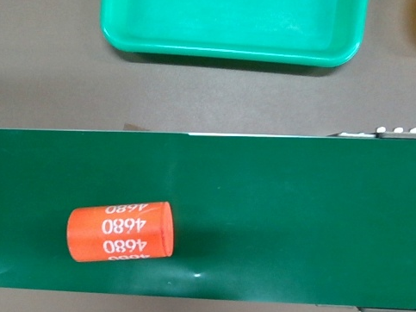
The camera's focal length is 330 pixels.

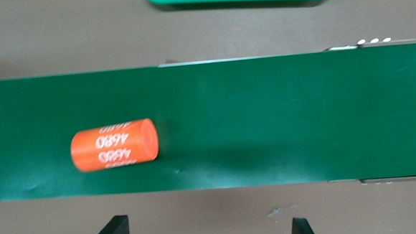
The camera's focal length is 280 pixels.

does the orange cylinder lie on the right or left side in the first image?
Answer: left
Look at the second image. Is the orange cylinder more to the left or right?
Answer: left
